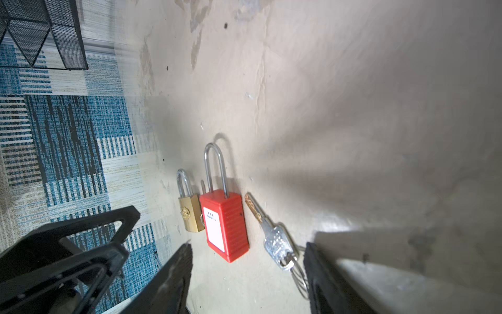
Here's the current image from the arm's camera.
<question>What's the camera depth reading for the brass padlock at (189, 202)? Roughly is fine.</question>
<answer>21 cm.</answer>
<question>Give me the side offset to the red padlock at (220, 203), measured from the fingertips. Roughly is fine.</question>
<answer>2 cm left.</answer>
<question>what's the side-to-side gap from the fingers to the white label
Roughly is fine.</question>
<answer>3 cm left.</answer>
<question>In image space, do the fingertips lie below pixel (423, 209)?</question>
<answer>Yes.</answer>
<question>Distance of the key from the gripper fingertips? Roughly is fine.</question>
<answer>3 cm.</answer>
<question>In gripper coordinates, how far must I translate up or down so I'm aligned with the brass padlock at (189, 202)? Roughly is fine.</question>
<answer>5 cm down.</answer>
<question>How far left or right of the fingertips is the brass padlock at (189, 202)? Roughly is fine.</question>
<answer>7 cm left.</answer>
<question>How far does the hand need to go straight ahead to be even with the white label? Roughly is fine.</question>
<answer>5 cm.</answer>
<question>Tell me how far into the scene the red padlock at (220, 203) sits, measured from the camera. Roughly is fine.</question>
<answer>13 cm.</answer>
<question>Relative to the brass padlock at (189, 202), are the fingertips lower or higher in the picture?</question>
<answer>Lower.</answer>
